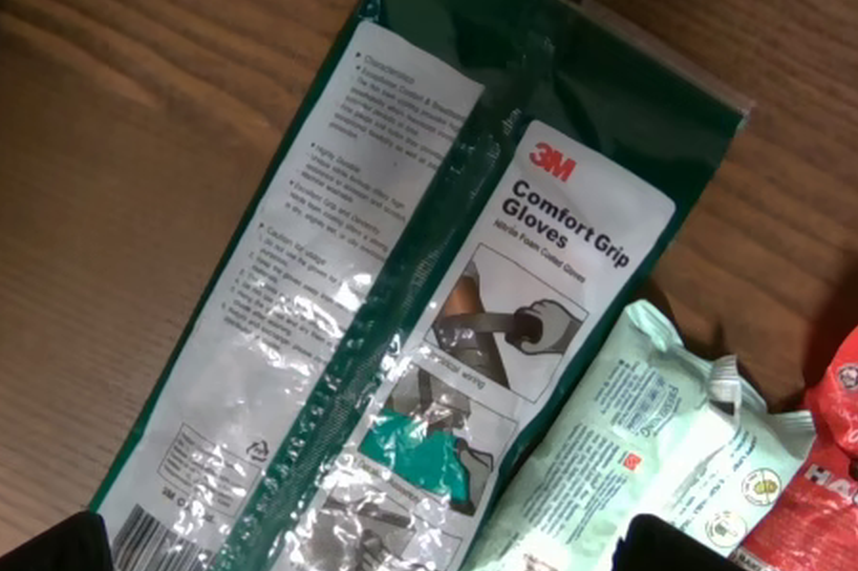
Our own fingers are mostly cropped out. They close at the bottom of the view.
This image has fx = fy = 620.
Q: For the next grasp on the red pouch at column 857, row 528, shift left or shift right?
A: right
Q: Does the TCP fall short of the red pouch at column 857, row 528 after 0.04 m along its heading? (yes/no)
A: yes
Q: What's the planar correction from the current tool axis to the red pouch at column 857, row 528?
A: 0.168 m to the right / 0.078 m down
